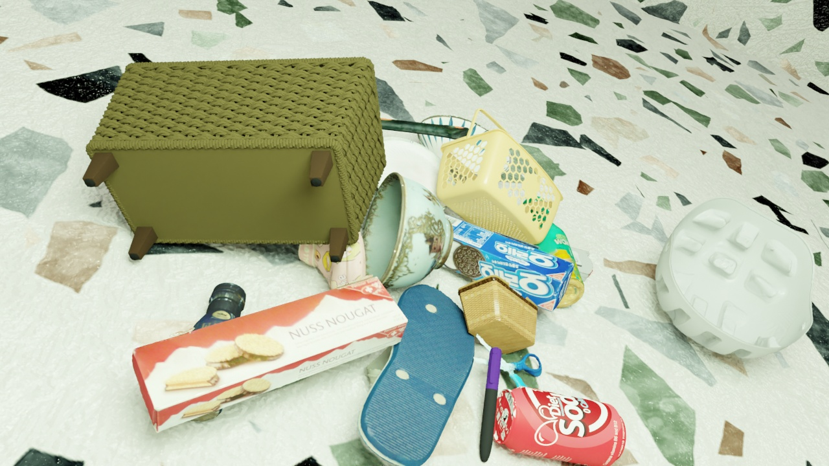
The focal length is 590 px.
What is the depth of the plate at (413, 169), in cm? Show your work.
Edges: (385, 158), (439, 169)
True size across the line of sight ~ 8.5 cm
Size in the image = sqrt((439 - 385)**2 + (169 - 158)**2) = 55 px
Distance from the camera = focal length * true size / size in the image = 590 * 8.5 / 55 = 91.2 cm
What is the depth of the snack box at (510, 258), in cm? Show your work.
Edges: (448, 217), (573, 269)
True size across the line of sight ~ 19.6 cm
Size in the image = sqrt((573 - 448)**2 + (269 - 217)**2) = 135 px
Distance from the camera = focal length * true size / size in the image = 590 * 19.6 / 135 = 85.7 cm
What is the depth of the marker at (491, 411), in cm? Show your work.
Edges: (495, 347), (484, 462)
True size across the line of sight ~ 13.6 cm
Size in the image = sqrt((495 - 484)**2 + (462 - 347)**2) = 116 px
Distance from the camera = focal length * true size / size in the image = 590 * 13.6 / 116 = 69.2 cm
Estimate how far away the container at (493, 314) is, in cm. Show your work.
Edges: (462, 308), (537, 308)
True size across the line of sight ~ 9.9 cm
Size in the image = 537 - 462 = 75 px
Distance from the camera = focal length * true size / size in the image = 590 * 9.9 / 75 = 77.9 cm
